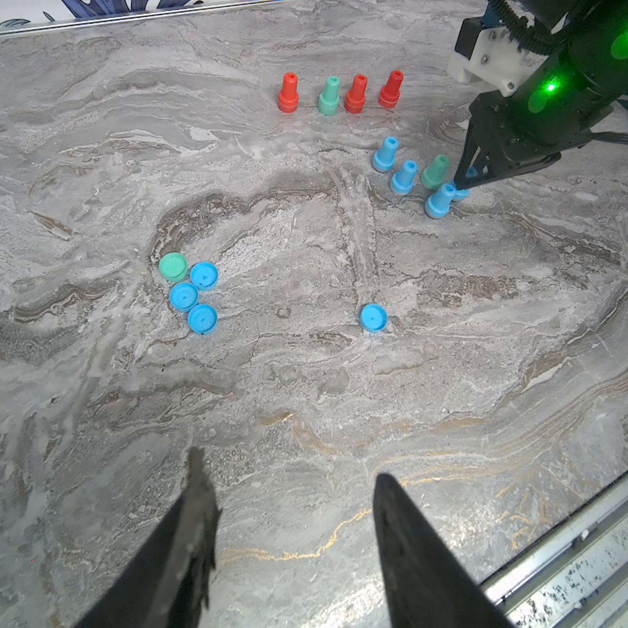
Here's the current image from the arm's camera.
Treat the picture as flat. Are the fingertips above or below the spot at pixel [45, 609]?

Above.

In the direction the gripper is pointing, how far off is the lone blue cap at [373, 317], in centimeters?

23.8 centimeters.

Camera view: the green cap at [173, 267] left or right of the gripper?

Left.

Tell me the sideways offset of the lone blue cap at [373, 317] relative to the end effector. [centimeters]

7.8 centimeters to the right.

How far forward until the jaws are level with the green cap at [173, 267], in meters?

0.252 meters.

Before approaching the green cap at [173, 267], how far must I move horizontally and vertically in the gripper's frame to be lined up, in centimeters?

11.7 centimeters to the left / 4.3 centimeters down.

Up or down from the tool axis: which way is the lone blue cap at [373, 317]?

Down.

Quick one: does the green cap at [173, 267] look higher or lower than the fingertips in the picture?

Higher.

